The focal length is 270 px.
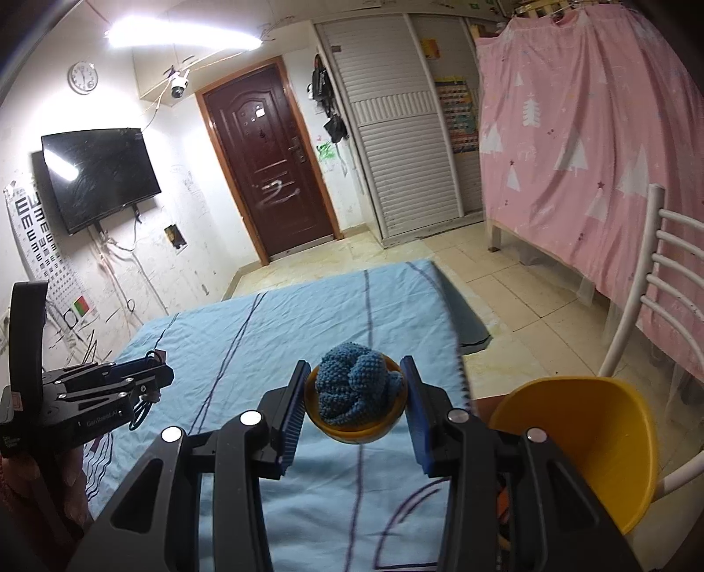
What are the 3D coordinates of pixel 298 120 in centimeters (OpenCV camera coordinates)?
(-50.0, -165.8, 206.1)

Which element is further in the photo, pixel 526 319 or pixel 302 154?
pixel 302 154

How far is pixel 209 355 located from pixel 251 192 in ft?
8.269

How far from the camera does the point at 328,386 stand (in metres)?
0.099

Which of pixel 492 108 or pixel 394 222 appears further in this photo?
pixel 394 222

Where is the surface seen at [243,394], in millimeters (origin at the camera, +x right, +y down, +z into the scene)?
(-103, 89, 231)

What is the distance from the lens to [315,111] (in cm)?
204.2

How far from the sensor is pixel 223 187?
89.49 inches

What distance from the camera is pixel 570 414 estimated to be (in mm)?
250

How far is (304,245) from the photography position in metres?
2.754

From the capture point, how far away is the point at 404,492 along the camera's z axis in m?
0.126

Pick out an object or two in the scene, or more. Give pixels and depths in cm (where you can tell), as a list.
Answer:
- blue knitted ball [357,383]: 9.3 cm
- white chair [651,282]
- yellow bin [585,445]
- small yellow bowl [354,429]: 9.1 cm

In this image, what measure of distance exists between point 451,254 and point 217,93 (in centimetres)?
261.0

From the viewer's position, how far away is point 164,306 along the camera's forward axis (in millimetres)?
1359

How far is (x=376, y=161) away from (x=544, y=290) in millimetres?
1474

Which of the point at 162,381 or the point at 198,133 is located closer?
the point at 162,381

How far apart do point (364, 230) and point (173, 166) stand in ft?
6.500

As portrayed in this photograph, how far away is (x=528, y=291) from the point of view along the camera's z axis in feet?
4.228
